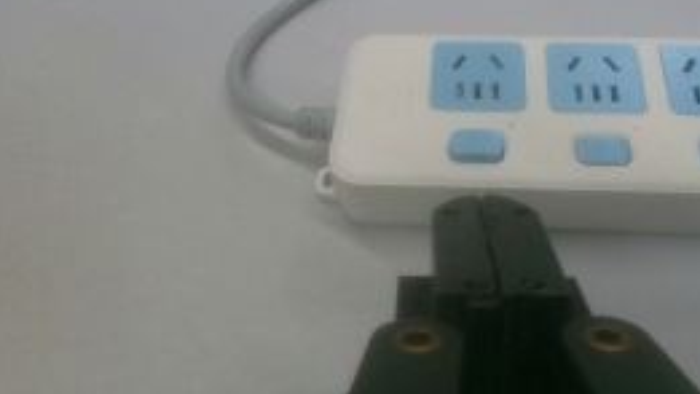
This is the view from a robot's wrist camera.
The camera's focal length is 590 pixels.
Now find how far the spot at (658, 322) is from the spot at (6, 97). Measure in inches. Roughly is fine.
11
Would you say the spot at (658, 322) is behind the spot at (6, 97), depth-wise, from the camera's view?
No.
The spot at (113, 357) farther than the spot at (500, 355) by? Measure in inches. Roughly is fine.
5
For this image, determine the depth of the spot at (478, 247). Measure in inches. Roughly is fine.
4
